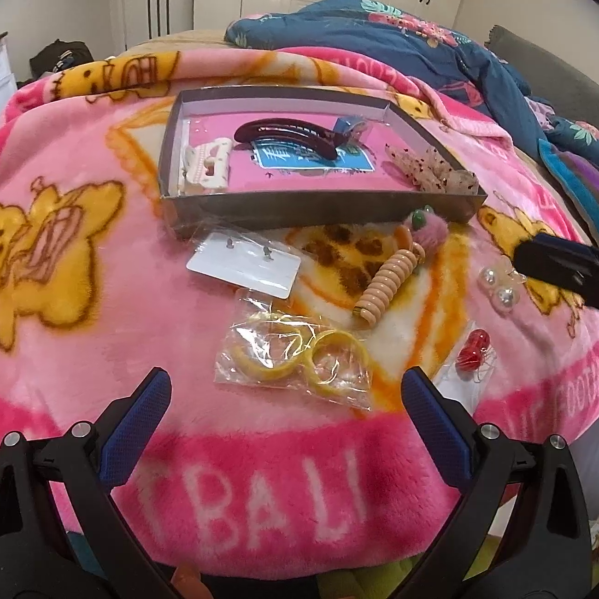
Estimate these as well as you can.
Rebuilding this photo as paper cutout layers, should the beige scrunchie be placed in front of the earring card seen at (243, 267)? no
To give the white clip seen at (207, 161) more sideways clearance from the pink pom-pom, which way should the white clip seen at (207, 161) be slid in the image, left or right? left
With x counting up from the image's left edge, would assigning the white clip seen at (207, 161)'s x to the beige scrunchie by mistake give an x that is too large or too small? too small
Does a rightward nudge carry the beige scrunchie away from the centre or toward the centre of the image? away from the centre
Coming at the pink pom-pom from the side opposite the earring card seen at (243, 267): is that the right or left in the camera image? right
